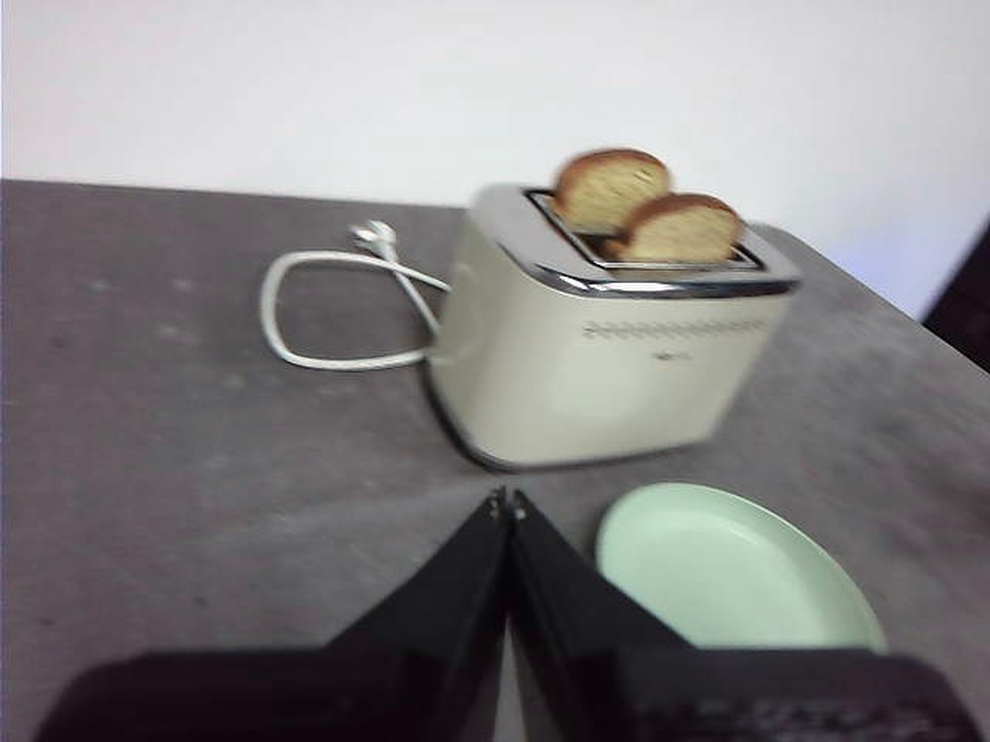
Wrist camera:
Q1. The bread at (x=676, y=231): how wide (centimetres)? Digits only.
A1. 4.8

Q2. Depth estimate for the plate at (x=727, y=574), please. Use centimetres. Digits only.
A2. 50.8

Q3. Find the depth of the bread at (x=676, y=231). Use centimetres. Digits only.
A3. 46.8

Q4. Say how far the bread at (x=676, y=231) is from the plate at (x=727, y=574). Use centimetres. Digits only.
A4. 24.8

